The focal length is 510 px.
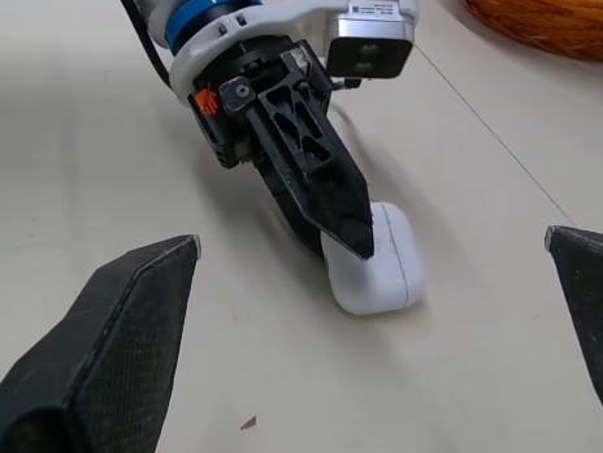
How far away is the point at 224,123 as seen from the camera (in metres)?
0.217

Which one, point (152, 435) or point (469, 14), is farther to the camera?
point (469, 14)

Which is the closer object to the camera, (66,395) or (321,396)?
(66,395)

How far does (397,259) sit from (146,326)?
0.540ft

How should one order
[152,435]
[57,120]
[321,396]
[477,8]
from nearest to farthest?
[152,435]
[321,396]
[57,120]
[477,8]

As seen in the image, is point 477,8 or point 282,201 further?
point 477,8

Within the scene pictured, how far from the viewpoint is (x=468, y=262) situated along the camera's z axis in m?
0.263

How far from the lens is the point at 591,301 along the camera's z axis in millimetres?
86

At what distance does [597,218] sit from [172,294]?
12.05 inches

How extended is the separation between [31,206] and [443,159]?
23.6 centimetres

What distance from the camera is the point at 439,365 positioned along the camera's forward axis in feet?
0.714

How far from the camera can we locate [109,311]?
2.83 inches

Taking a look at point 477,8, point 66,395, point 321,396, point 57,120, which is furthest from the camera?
point 477,8

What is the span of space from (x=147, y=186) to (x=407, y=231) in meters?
0.134

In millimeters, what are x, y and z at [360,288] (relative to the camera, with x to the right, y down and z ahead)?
(26, 27, 222)

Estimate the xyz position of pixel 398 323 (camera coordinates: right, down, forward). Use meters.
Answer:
(0.044, 0.043, 0.229)

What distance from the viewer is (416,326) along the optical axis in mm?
229

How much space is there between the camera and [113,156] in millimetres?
276

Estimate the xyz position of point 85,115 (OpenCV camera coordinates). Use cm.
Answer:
(-12.5, -6.4, 29.7)

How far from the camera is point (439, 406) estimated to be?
20.5cm

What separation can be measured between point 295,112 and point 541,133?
255mm

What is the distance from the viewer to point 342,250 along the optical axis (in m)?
0.226

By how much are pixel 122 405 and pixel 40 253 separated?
181 mm
